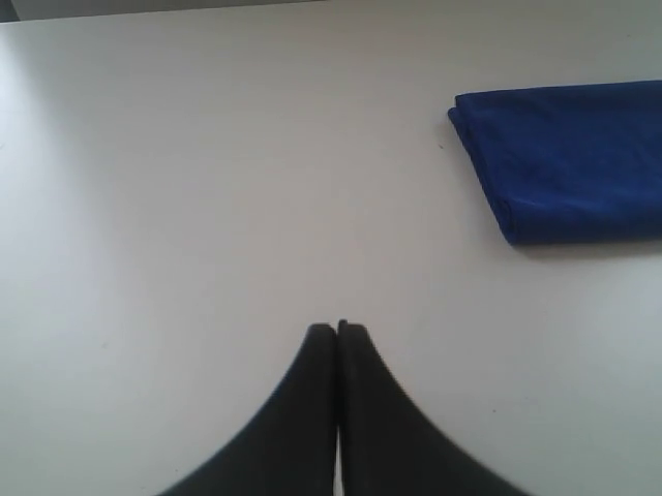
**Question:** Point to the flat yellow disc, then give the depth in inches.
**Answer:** Not in this picture.

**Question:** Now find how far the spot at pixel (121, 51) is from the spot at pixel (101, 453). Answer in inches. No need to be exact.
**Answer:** 17

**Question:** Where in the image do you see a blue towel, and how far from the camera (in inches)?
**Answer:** (569, 161), 14 inches

